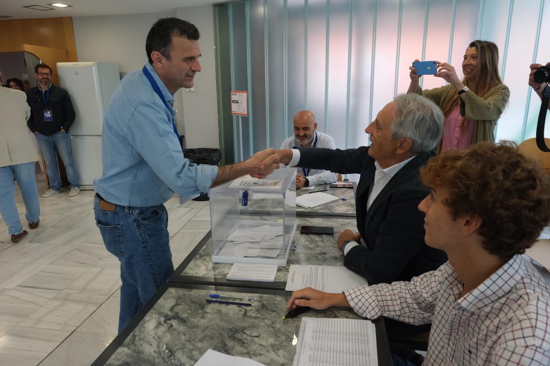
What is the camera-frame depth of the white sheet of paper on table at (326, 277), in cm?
128.9
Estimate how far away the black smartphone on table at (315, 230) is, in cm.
171.9
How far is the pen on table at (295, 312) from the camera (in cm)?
109.3
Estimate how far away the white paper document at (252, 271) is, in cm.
134.4
